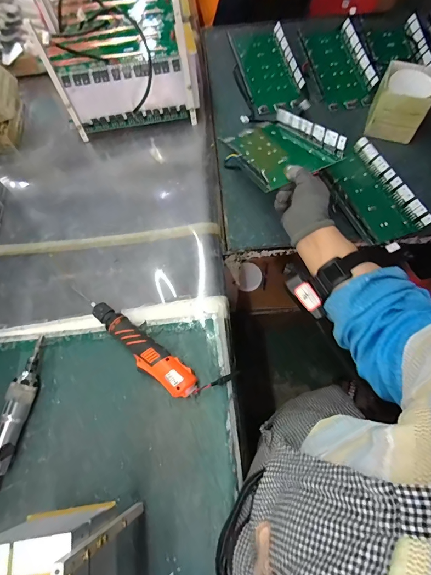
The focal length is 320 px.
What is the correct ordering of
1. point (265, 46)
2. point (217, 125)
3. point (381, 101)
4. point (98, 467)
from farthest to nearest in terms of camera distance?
point (265, 46)
point (217, 125)
point (381, 101)
point (98, 467)

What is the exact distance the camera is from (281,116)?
0.66 metres

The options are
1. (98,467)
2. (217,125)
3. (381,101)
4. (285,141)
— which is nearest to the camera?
(98,467)

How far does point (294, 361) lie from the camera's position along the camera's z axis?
130.8cm

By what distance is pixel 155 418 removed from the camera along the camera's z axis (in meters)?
0.55

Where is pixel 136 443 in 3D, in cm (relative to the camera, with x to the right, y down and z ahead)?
(-13.0, 25.4, 52.8)

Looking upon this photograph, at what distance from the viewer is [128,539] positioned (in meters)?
0.47

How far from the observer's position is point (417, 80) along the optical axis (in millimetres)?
684

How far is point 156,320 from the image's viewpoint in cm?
60.3

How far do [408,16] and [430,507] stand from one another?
1.19 metres

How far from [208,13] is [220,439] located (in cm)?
144.7

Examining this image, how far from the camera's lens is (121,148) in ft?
2.69

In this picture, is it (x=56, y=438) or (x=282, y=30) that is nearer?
(x=56, y=438)

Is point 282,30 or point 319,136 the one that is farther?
point 282,30

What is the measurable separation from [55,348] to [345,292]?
0.51m

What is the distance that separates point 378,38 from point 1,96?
38.16 inches

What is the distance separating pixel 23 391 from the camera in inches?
21.01

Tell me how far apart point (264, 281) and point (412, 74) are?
24.91 inches

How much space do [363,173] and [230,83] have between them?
1.381 feet

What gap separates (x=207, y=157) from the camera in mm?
739

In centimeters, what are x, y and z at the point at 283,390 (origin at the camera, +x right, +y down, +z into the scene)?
(27.9, 42.0, 131.7)

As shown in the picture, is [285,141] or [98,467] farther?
[285,141]

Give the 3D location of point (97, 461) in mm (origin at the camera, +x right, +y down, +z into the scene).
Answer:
(-189, 278, 515)
